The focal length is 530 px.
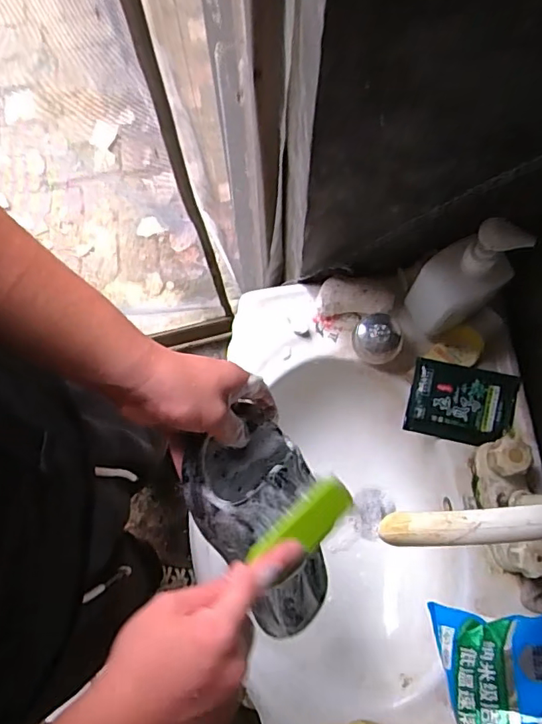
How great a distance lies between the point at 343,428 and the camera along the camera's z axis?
2.348ft

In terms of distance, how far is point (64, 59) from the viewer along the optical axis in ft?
5.474

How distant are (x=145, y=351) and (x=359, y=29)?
0.253 metres

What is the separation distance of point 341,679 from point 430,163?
55.7 cm

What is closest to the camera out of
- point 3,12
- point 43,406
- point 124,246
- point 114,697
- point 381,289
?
point 114,697

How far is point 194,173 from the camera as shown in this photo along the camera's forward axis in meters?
0.716

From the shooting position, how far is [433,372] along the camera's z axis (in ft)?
2.057

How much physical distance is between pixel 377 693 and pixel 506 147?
0.559 metres

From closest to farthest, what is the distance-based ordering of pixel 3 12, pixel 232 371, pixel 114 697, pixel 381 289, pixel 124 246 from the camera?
pixel 114 697 < pixel 232 371 < pixel 381 289 < pixel 124 246 < pixel 3 12

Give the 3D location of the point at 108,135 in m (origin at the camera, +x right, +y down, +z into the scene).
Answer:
(-0.493, -0.683, 1.612)

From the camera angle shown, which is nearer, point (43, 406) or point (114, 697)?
point (114, 697)

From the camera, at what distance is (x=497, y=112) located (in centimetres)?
41.4

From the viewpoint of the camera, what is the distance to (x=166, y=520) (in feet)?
4.140

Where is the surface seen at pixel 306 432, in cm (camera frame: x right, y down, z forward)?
(4.9, 9.7, 72.6)

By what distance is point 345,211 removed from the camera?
0.539 metres

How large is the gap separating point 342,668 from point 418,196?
532 mm

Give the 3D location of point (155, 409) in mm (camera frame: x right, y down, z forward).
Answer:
(-89, 37, 406)

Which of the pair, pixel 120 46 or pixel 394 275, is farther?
pixel 120 46

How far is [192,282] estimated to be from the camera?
4.859 feet

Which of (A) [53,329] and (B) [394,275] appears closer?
(A) [53,329]

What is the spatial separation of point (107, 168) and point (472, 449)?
1423mm

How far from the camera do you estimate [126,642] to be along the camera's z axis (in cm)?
35.5

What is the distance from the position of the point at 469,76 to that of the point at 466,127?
0.058 meters
